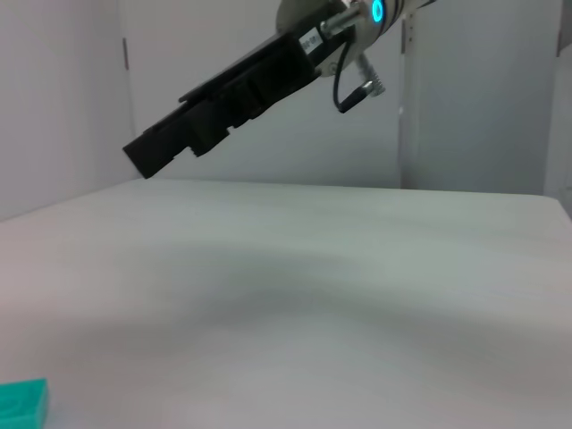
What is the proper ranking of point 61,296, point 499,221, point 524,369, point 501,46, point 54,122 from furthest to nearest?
1. point 501,46
2. point 54,122
3. point 499,221
4. point 61,296
5. point 524,369

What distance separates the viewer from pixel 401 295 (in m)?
0.382

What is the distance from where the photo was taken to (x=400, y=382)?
277 mm

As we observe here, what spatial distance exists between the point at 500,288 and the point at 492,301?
0.082 feet

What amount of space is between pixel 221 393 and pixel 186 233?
29.4 centimetres

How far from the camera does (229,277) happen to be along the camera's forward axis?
42.5 cm

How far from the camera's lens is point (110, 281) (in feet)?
1.399

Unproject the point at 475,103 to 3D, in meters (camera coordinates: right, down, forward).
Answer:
(0.280, -0.164, 0.785)

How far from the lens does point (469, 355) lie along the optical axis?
0.301 metres

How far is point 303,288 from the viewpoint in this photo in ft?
1.313

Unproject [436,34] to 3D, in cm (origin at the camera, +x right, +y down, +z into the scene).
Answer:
(20.7, -24.3, 72.8)

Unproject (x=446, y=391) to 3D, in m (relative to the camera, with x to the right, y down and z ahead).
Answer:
(0.081, 0.085, 0.267)

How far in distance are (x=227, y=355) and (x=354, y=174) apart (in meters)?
0.494

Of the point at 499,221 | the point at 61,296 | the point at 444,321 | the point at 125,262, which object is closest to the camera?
the point at 444,321

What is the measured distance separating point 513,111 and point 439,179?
6.83 inches

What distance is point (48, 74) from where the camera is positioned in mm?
661

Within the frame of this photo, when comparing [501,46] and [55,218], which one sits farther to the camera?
[501,46]

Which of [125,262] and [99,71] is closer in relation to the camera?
[125,262]

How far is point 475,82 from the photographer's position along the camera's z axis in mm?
776

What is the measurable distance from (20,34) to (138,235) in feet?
0.910

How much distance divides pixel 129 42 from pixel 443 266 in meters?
0.578

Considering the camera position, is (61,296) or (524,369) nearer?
(524,369)

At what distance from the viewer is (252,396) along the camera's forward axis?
0.881 ft
